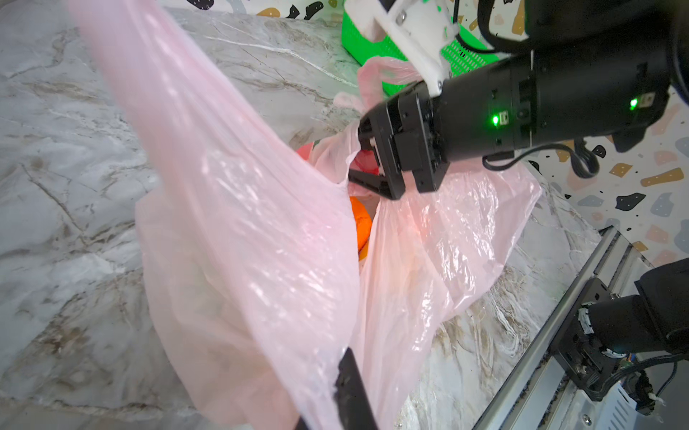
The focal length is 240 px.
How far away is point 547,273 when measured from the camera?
389 millimetres

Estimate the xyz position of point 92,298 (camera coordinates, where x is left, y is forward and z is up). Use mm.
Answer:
(203, 197, -54)

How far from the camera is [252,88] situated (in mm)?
377

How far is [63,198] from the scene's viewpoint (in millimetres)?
225

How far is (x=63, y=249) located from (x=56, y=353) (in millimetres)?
80

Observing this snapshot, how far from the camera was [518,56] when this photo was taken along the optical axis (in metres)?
0.145

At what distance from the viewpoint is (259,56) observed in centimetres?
42.4

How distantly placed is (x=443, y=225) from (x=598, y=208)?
0.575 metres

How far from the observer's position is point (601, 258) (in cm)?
45.8

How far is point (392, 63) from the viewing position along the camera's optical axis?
212 millimetres

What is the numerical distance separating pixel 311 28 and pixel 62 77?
43.5 cm

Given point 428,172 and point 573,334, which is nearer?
point 428,172

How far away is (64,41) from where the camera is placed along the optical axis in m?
0.308

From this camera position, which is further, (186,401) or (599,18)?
(186,401)

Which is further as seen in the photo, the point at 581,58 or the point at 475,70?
the point at 475,70

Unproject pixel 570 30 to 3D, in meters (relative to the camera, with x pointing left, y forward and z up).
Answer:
(-0.109, 0.115, 0.087)

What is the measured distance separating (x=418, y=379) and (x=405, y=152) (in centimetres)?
21.3

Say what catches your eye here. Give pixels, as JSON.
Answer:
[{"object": "orange fruit", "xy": [360, 223]}]
